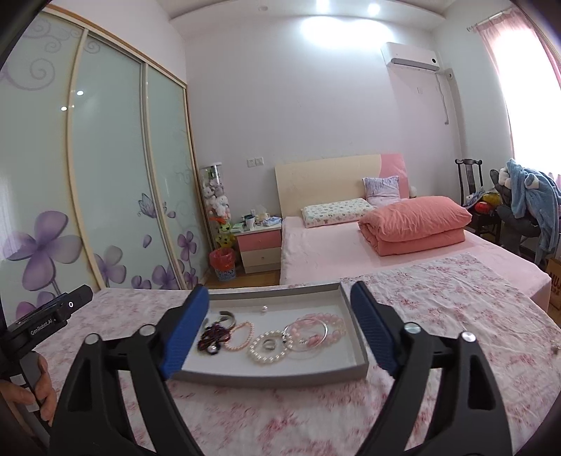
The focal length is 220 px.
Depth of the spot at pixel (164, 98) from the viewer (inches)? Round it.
62 inches.
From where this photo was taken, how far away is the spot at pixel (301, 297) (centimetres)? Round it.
40 centimetres.
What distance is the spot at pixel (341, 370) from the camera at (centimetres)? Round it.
20 centimetres.
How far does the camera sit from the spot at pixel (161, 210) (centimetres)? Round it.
152 centimetres.
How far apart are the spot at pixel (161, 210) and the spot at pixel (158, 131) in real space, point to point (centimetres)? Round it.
71 centimetres.
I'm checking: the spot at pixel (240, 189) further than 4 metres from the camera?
No.
